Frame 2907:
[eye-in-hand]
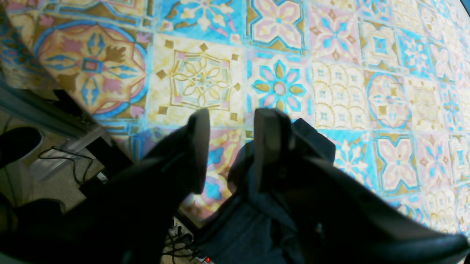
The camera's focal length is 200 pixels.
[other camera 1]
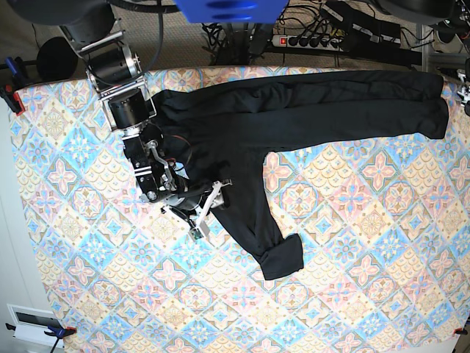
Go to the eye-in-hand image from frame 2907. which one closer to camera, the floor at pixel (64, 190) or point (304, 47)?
point (304, 47)

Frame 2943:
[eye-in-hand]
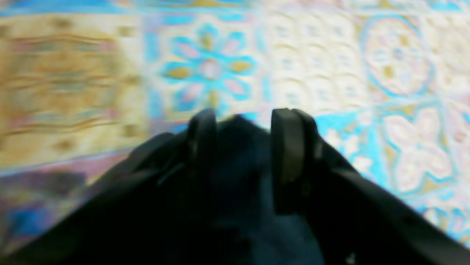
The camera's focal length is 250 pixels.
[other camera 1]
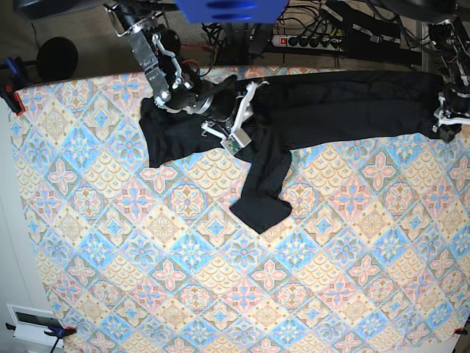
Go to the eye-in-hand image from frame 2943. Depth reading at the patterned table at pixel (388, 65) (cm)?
approximately 22.4 cm

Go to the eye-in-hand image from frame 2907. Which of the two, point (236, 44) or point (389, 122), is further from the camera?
point (389, 122)

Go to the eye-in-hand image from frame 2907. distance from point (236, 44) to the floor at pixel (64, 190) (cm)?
approximately 86.3 cm

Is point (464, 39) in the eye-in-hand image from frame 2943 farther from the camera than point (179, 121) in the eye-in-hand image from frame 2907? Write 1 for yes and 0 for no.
1

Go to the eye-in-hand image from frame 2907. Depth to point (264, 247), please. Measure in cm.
approximately 17.3 cm

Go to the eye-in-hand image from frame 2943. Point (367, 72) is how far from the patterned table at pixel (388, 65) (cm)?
approximately 2.9 cm

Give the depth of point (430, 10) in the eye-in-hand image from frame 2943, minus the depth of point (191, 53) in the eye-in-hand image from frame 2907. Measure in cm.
5.9 cm

